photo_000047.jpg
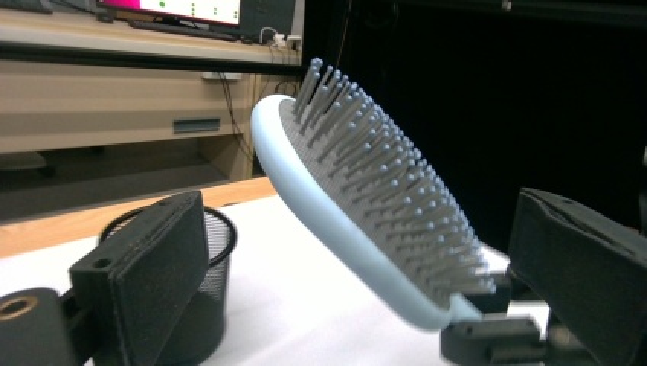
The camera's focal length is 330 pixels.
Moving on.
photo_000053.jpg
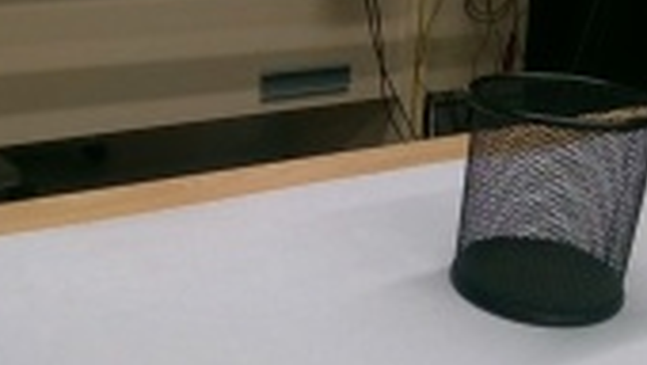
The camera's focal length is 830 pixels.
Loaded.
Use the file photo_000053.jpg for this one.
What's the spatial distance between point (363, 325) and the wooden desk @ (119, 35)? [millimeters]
1219 mm
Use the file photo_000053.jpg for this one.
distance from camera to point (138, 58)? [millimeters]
1518 mm
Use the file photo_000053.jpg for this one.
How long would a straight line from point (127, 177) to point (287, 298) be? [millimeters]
1770 mm
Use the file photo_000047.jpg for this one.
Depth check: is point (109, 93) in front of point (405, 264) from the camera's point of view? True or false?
false
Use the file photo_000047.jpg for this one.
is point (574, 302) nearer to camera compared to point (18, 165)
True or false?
true
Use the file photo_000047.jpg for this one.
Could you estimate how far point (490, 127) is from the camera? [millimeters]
1125 mm
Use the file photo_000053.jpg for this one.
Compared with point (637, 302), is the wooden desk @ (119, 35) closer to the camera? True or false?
false
